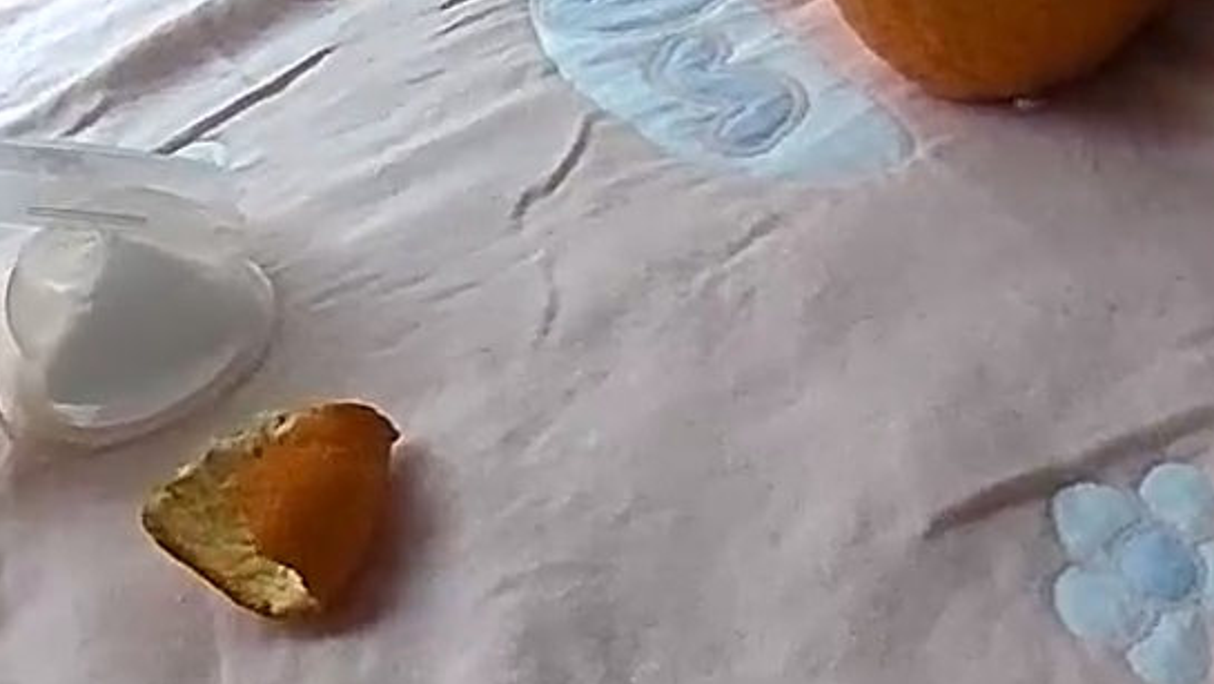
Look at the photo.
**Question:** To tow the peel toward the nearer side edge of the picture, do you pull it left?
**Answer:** yes

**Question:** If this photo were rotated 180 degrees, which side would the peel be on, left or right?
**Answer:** right

